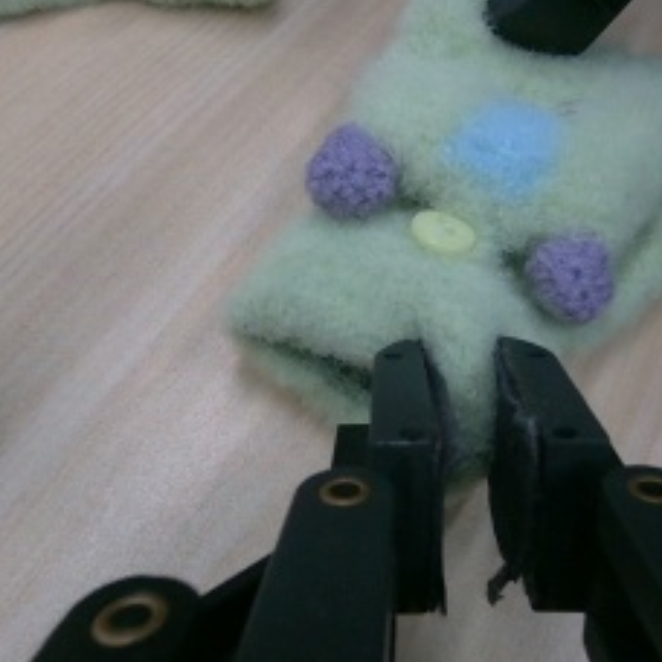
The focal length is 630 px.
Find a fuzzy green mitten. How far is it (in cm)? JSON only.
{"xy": [500, 222], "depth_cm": 11.3}
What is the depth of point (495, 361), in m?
0.093
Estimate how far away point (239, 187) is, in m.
0.137
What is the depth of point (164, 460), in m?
0.111
